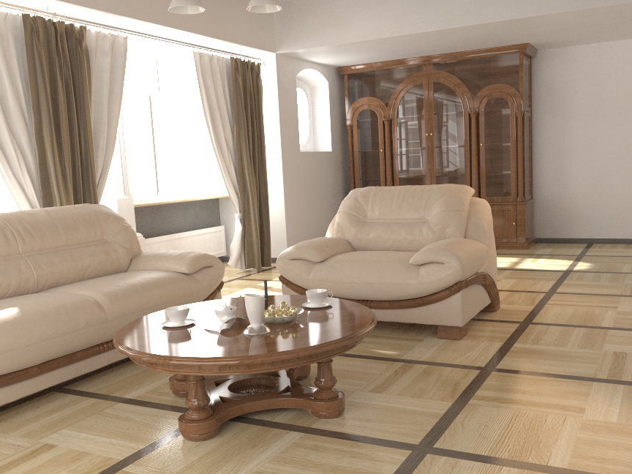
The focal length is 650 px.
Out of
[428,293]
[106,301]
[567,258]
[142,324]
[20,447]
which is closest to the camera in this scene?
[20,447]

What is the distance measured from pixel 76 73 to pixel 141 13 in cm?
82

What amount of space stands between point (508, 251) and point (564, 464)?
5279mm

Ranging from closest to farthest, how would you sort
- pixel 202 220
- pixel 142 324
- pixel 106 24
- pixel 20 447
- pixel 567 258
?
1. pixel 20 447
2. pixel 142 324
3. pixel 106 24
4. pixel 567 258
5. pixel 202 220

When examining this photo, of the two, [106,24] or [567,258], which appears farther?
[567,258]

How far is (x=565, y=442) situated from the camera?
238 cm

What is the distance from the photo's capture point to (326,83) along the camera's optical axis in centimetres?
817

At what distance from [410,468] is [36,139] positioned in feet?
11.8

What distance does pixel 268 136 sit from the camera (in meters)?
7.25

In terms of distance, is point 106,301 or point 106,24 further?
point 106,24

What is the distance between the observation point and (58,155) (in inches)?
186

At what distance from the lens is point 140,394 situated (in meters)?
3.20

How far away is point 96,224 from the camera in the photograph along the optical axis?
4.18m

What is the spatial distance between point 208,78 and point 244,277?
1.97m

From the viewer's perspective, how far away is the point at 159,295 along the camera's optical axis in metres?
3.74

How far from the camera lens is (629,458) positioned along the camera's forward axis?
223 cm

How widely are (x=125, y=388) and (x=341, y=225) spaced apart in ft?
6.61

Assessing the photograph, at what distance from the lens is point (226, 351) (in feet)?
8.06

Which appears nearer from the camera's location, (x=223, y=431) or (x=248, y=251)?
(x=223, y=431)

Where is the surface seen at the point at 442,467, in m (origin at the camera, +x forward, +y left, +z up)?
(2.25, -0.44, -0.81)

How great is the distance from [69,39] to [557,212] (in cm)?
567

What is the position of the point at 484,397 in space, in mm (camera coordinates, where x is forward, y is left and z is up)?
(2887, -760, -724)

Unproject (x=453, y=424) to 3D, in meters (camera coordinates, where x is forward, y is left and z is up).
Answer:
(2.61, -0.56, -0.76)
